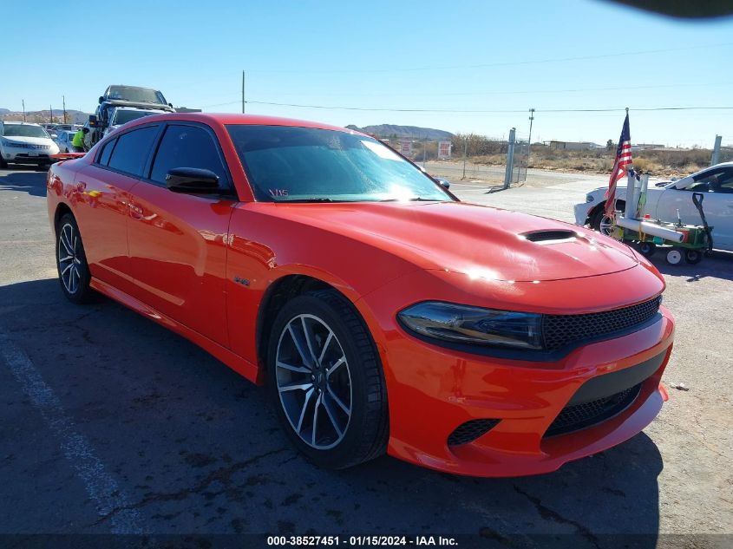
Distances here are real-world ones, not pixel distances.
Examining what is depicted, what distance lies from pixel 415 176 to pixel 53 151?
62.0ft

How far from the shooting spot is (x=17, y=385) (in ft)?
11.3

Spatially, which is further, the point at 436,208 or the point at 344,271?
the point at 436,208

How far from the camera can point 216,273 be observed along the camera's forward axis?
3.14m

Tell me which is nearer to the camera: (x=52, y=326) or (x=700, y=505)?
(x=700, y=505)

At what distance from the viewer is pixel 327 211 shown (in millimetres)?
3010

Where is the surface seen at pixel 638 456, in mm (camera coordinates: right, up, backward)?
(1404, -939, -2918)

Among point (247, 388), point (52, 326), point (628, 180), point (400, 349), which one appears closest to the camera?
point (400, 349)

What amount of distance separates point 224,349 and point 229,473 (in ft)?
2.60

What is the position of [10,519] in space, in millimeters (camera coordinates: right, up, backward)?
(-1410, -973, -2244)

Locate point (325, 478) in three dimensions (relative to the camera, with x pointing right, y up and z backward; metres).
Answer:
(-0.19, -0.94, -2.62)

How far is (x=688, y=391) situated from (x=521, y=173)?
28859 mm

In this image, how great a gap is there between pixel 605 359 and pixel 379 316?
3.00ft

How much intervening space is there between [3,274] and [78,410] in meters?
3.64

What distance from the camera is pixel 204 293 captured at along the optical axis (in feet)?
10.7

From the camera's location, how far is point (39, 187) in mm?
14648

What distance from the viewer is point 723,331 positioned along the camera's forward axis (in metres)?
5.10

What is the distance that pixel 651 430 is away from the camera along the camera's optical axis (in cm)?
322

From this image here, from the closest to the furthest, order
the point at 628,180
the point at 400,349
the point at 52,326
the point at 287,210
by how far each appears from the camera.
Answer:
the point at 400,349 → the point at 287,210 → the point at 52,326 → the point at 628,180

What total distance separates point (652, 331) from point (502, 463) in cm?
96

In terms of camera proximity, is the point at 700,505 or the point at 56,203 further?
the point at 56,203

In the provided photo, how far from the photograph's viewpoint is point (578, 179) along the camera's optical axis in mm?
33188

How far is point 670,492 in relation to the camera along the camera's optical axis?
2.62m
